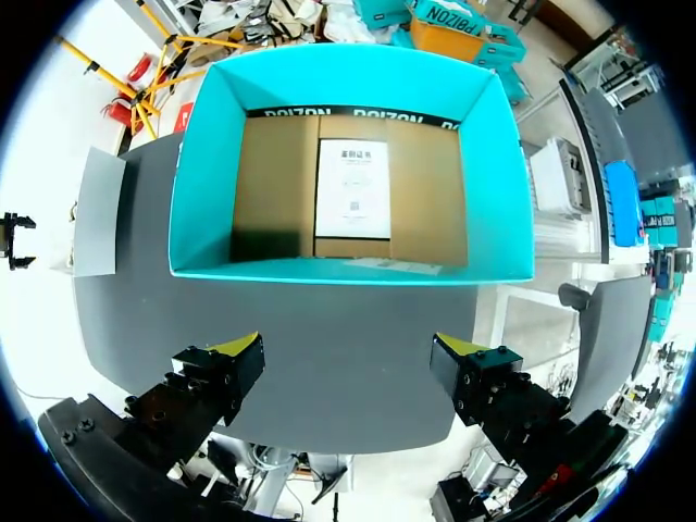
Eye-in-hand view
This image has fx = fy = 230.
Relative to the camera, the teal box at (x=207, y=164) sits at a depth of 24 centimetres.
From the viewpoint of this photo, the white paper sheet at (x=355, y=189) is 35 centimetres away.
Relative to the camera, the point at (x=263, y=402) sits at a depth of 35 centimetres.
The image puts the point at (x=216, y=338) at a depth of 35 centimetres.
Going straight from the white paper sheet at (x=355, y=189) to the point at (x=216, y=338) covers 35 centimetres.
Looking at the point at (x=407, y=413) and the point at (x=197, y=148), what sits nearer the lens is the point at (x=197, y=148).
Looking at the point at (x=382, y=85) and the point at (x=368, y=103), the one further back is the point at (x=368, y=103).
